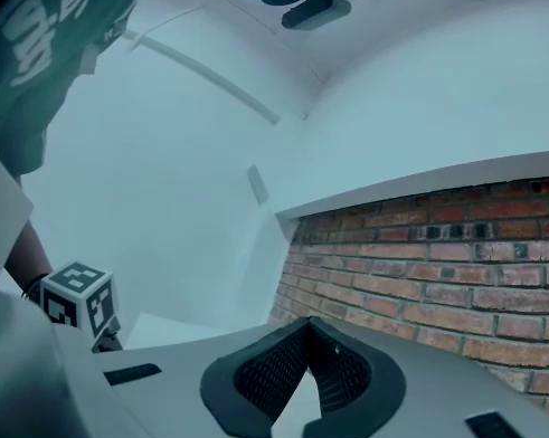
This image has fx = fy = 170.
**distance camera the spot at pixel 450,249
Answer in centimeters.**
28.9 cm.

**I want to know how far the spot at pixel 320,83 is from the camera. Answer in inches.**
58.6 in.

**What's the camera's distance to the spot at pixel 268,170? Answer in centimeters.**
101.7 cm.

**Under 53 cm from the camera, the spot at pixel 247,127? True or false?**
False.

